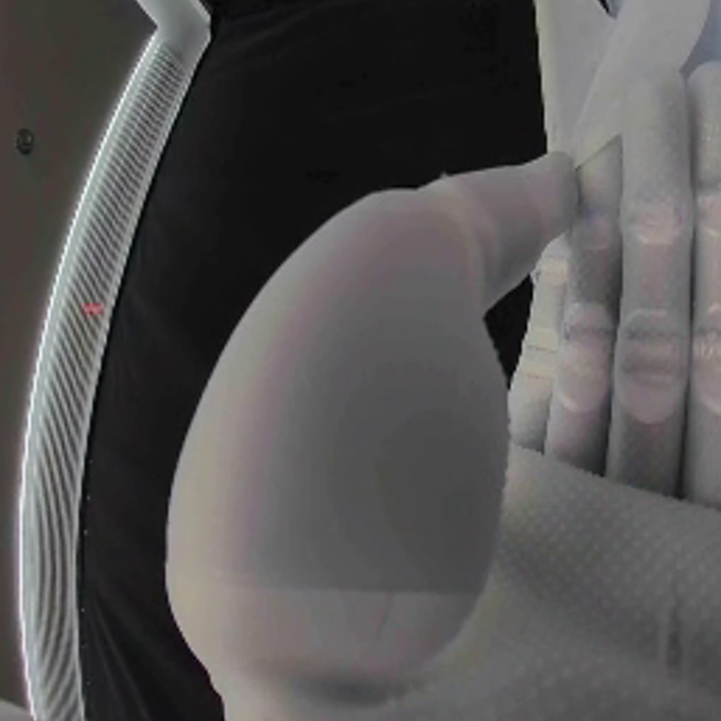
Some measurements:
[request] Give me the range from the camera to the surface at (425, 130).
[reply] 75.1 centimeters
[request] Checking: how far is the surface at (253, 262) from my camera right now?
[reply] 96.8 centimeters
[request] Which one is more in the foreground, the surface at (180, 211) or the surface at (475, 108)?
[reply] the surface at (475, 108)
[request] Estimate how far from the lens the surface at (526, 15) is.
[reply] 64.7 centimeters
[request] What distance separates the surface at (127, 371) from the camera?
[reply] 125.1 centimeters
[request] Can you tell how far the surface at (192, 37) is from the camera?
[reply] 130.7 centimeters
